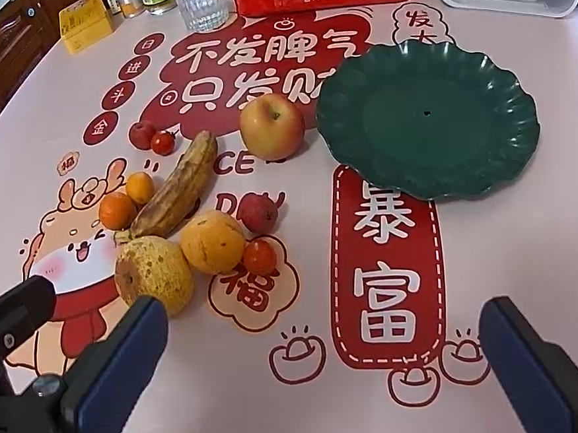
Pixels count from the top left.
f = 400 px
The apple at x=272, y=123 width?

Approx. 2.5 inches

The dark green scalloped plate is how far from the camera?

Approx. 16.6 inches

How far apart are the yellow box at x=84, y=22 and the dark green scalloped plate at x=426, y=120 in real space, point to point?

Approx. 25.6 inches

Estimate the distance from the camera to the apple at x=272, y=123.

Approx. 15.1 inches

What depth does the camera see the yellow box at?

Approx. 24.8 inches

